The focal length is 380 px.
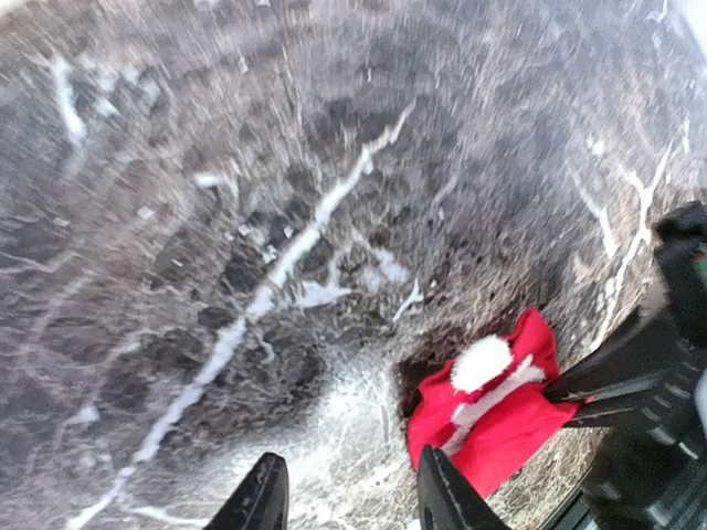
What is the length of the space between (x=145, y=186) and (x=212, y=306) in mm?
48

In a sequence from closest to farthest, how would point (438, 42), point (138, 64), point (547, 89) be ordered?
1. point (138, 64)
2. point (438, 42)
3. point (547, 89)

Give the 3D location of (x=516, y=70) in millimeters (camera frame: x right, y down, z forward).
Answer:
(92, -105, 169)

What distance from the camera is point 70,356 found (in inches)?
4.15

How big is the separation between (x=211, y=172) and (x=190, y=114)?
0.078 ft

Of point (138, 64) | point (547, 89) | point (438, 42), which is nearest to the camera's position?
point (138, 64)

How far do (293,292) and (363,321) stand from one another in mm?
29

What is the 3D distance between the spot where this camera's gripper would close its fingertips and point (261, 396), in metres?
0.048

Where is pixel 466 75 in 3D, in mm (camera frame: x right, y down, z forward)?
(58, -90, 158)

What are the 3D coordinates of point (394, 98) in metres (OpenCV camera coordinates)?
(0.021, -0.069, 0.145)

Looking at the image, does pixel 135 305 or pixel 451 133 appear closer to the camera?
pixel 135 305

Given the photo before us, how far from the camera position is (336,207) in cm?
13.7

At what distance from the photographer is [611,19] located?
8.46 inches

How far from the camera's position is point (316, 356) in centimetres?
13.3

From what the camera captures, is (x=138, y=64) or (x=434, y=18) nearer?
(x=138, y=64)

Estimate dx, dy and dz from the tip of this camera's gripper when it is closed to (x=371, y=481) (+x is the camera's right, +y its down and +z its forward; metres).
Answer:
(0.009, 0.037, 0.049)

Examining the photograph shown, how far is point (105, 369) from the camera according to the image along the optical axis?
0.110 metres

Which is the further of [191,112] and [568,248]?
[568,248]

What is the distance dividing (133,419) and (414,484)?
118 millimetres

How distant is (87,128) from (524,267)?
0.192 meters

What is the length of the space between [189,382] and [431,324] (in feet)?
0.310

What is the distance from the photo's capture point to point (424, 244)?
14.8 cm

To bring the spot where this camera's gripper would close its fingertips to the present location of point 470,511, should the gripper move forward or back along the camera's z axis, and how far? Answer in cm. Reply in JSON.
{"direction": "back", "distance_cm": 3.3}

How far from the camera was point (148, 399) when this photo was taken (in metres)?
0.114

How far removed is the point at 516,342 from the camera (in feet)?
0.491

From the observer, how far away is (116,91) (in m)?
0.111

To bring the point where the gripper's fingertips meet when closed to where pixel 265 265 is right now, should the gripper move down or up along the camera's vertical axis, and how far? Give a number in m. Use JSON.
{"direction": "up", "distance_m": 0.052}
